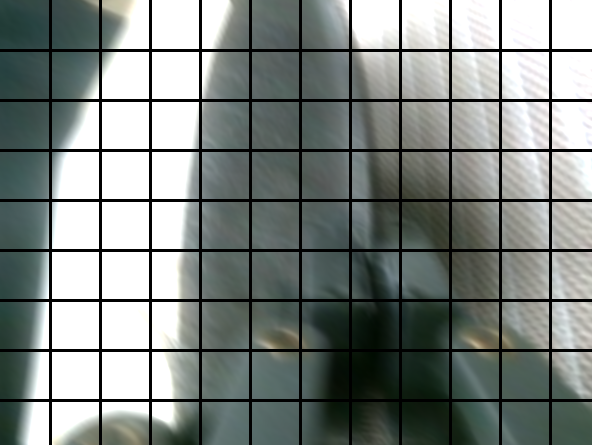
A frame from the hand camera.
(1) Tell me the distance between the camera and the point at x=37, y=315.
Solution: 5 feet
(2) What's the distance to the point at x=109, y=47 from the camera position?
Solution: 5 feet
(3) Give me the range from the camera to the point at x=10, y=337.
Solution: 5 feet
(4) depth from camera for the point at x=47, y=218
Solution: 5 feet
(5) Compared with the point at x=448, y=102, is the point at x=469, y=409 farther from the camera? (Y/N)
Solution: N
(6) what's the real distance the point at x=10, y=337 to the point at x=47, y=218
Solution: 1 foot
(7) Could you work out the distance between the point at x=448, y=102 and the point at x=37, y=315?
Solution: 5 feet
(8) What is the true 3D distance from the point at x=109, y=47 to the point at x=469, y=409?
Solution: 5 feet
